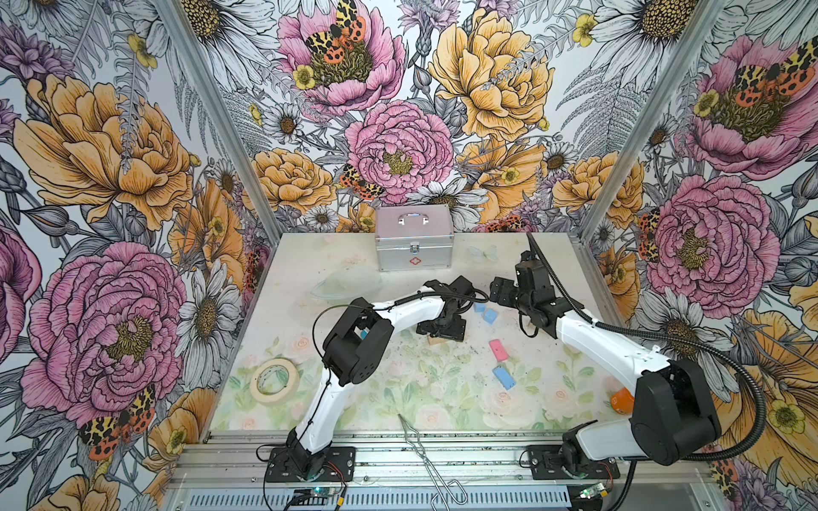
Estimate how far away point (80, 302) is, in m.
0.537
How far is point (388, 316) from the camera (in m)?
0.579
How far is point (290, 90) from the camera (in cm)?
86.5
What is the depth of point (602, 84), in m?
0.871
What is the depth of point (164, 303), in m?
0.717
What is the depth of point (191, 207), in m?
0.798
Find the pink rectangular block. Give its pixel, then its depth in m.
(501, 354), 0.926 m
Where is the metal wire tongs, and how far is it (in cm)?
(411, 432), 78.2 cm
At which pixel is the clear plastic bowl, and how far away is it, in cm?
(350, 282), 111.2 cm
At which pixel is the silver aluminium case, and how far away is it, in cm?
(413, 238), 102.1 cm
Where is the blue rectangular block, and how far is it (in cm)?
(508, 382), 87.7 cm
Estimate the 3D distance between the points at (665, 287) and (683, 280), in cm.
6.4
